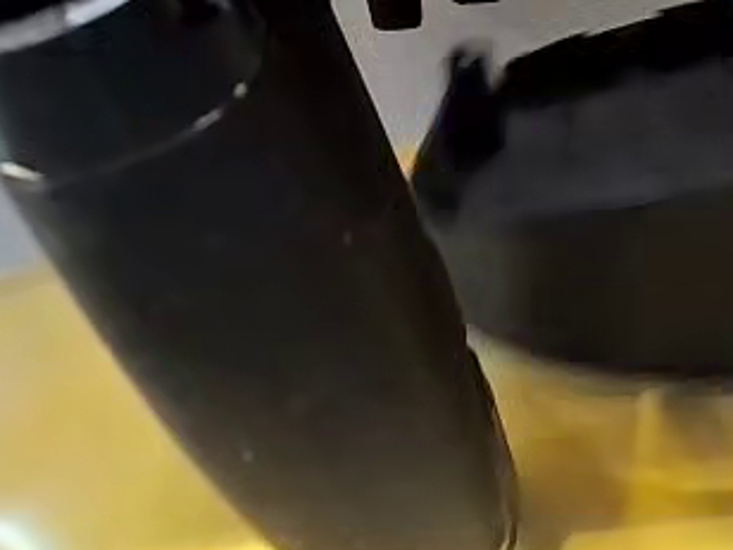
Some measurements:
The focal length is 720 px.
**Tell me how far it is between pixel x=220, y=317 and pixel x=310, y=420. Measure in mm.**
The Euclidean distance from pixel x=220, y=317 to pixel x=310, y=420 measures 14 millimeters.

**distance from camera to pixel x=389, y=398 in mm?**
In camera coordinates, pixel x=389, y=398 has a depth of 71 millimeters.

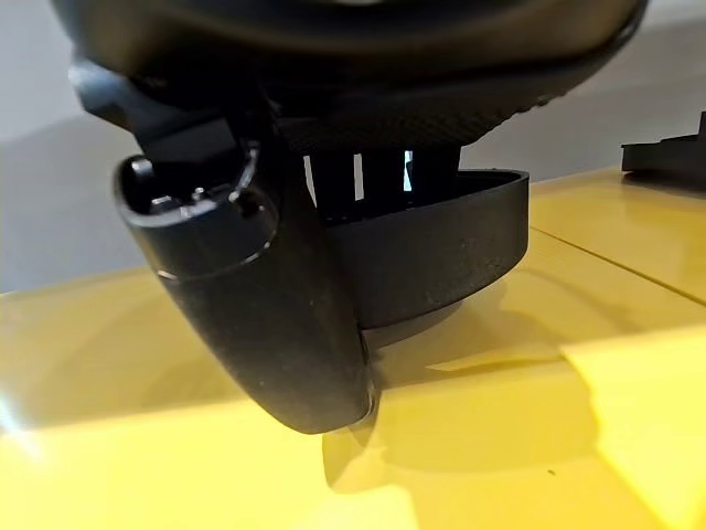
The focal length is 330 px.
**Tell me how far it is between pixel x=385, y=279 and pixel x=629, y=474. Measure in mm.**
The Euclidean distance from pixel x=385, y=279 to pixel x=629, y=474 measures 80 millimeters.

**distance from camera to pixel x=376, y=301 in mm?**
In camera coordinates, pixel x=376, y=301 has a depth of 77 millimeters.

